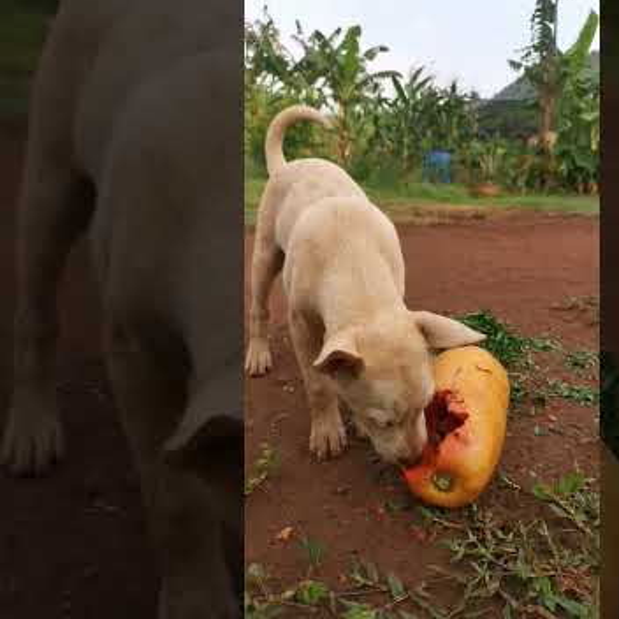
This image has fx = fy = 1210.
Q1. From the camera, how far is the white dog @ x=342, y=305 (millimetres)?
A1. 1663 millimetres.

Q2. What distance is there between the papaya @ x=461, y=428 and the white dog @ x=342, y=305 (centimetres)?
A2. 24 centimetres.

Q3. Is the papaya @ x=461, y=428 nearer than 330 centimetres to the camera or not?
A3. Yes.

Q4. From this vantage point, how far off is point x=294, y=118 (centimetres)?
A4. 158 centimetres.

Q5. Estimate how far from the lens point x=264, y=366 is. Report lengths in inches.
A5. 60 inches.

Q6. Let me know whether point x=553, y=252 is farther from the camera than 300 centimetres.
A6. No.

